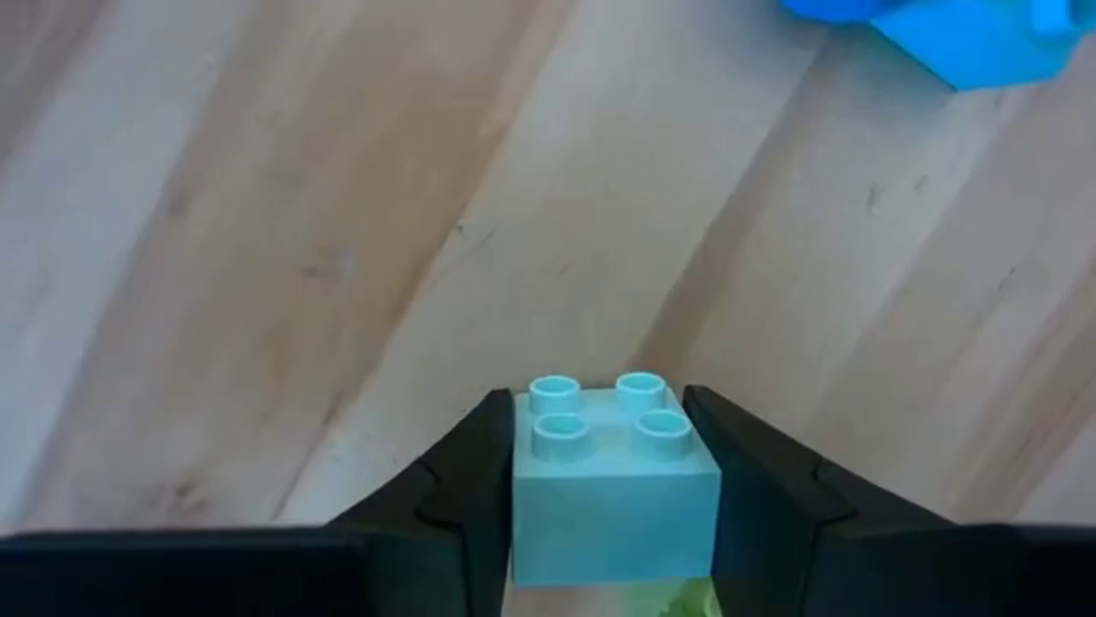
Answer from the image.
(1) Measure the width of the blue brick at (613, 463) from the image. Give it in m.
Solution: Approximately 0.031 m.
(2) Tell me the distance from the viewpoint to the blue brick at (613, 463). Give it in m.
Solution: Approximately 0.083 m.
